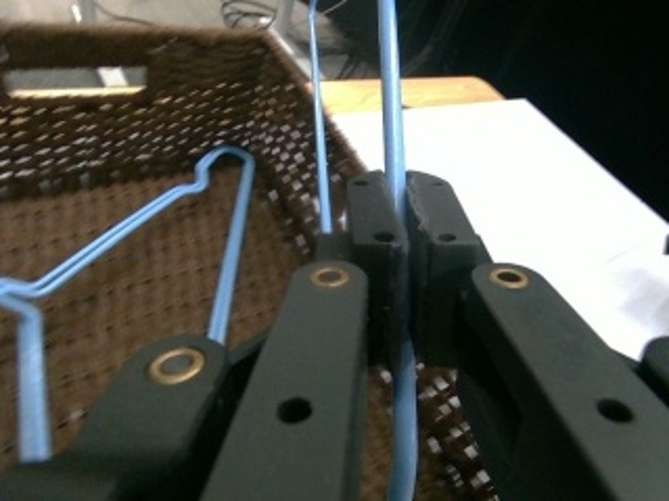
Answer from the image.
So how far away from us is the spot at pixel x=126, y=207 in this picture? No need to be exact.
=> From where the picture was taken, the spot at pixel x=126, y=207 is about 0.35 metres away.
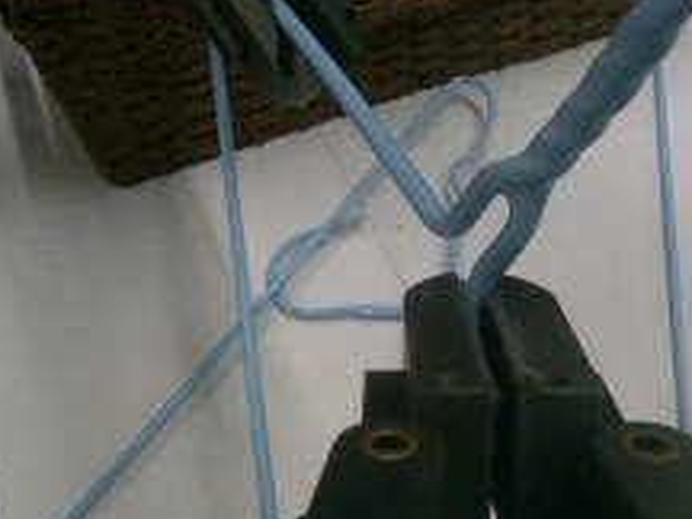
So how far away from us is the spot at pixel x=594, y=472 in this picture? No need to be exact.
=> From where the picture was taken, the spot at pixel x=594, y=472 is about 0.07 metres away.
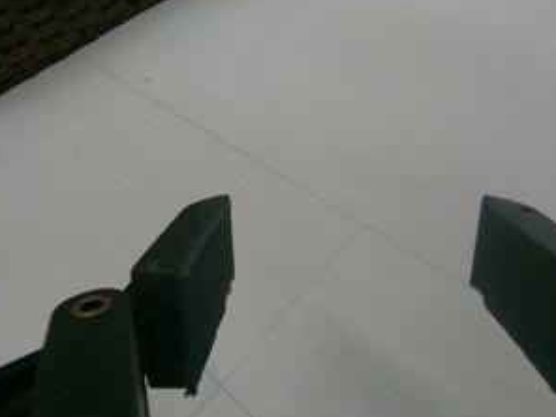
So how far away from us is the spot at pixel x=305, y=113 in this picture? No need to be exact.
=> From where the picture was taken, the spot at pixel x=305, y=113 is about 0.25 metres away.
